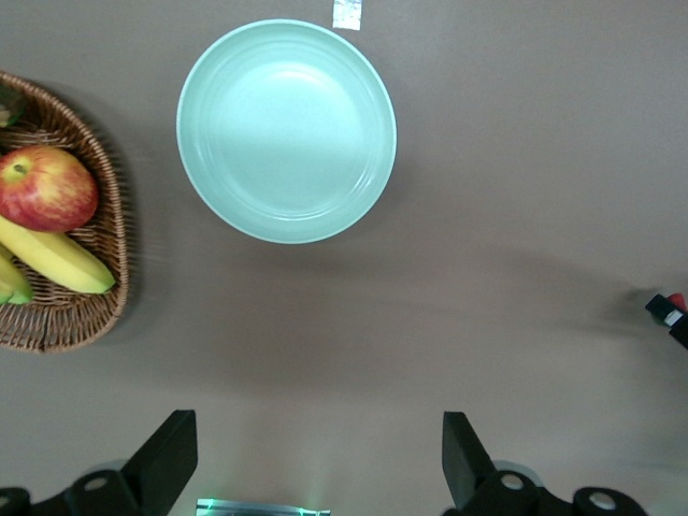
Find the difference in distance from the camera, the spot at x=381, y=242 versus the spot at x=470, y=32. A rough figure will do.

8 cm

How far off is the spot at x=470, y=32 from the spot at x=169, y=462? A rough figure will do.

40 cm

what depth is the spot at x=601, y=174 at
A rough figure will do.

43 cm

Is it the spot at x=169, y=462 or the spot at x=499, y=47 that's farther from the camera?

the spot at x=499, y=47

How far is the spot at x=531, y=482 away from the spot at x=381, y=242? A rough figure will do.

35 cm

Can you tell how far the spot at x=153, y=383 is from the camera? A rough figure will do.

51 cm

So how far away from us is the spot at x=531, y=482 in this picture? A rough figure will do.

10 cm

